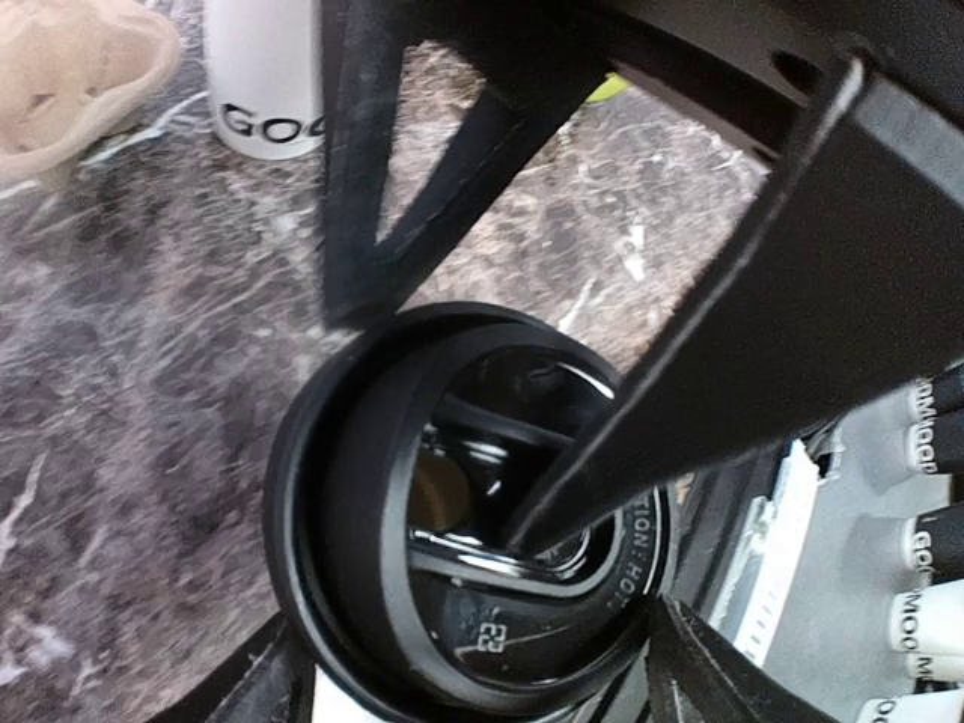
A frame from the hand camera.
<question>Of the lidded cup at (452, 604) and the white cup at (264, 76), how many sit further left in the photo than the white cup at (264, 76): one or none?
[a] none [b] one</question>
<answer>a</answer>
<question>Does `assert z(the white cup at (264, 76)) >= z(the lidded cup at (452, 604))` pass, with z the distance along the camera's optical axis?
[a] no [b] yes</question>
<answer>b</answer>
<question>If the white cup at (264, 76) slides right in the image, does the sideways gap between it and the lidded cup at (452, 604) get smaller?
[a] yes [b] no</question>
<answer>a</answer>
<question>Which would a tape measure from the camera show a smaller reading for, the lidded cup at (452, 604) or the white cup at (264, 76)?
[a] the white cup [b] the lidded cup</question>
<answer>b</answer>
